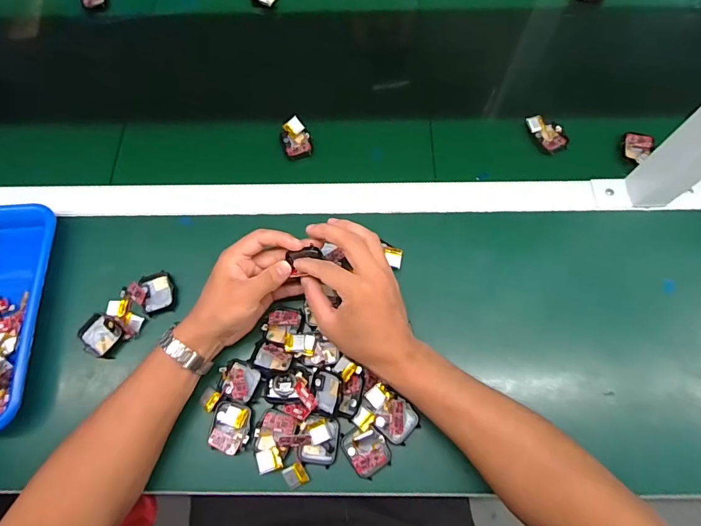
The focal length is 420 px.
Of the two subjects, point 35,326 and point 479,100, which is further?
point 479,100

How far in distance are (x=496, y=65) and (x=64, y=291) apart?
1136 mm

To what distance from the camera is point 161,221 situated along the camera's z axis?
498 millimetres

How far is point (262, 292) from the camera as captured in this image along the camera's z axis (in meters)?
0.403

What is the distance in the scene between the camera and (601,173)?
19.90 inches

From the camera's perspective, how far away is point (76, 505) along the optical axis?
34.3 centimetres

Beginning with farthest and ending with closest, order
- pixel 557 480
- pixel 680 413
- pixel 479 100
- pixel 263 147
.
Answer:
pixel 479 100, pixel 263 147, pixel 680 413, pixel 557 480

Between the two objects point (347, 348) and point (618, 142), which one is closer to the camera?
point (347, 348)

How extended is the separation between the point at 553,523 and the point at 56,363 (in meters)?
0.502

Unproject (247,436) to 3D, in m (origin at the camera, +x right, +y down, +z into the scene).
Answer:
(-0.100, 0.168, 0.403)

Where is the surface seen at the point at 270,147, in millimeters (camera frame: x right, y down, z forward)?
(-103, -149, 535)

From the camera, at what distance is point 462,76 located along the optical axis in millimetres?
1210

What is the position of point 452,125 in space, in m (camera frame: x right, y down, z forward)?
(0.132, -0.178, 0.541)

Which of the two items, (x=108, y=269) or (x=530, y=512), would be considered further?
(x=108, y=269)

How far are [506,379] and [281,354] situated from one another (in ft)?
0.762

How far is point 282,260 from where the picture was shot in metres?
0.409

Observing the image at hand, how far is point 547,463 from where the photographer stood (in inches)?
13.02

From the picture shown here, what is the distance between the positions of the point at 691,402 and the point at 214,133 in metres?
0.605

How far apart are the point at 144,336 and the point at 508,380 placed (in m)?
0.389

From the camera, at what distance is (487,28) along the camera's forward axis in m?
1.114

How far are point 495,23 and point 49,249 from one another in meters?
1.129

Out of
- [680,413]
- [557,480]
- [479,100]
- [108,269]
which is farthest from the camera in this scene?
[479,100]

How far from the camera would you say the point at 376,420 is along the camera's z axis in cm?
41.0
